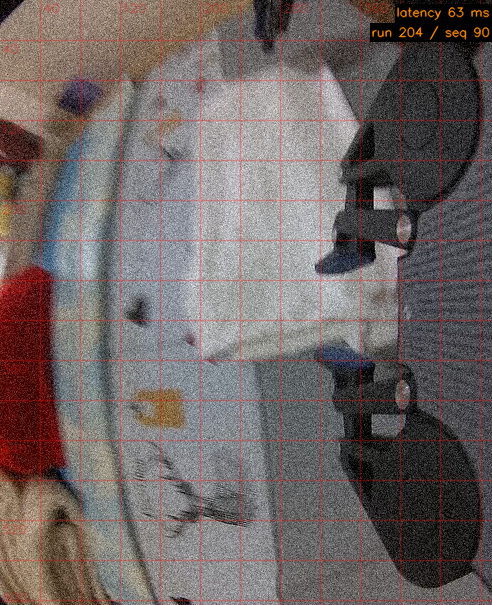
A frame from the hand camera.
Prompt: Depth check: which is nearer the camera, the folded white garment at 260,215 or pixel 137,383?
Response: The folded white garment at 260,215.

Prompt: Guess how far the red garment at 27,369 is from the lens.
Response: 51 centimetres.

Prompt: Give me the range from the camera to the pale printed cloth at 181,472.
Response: 35 centimetres.

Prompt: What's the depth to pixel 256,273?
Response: 32 centimetres.

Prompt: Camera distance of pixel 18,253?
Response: 89 centimetres.

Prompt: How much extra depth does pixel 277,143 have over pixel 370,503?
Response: 27 centimetres.

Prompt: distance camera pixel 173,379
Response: 38 centimetres.

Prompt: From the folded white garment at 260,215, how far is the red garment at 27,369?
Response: 65 centimetres.

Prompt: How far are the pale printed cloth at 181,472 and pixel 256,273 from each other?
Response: 30 centimetres.

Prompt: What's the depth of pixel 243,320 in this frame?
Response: 32 centimetres.

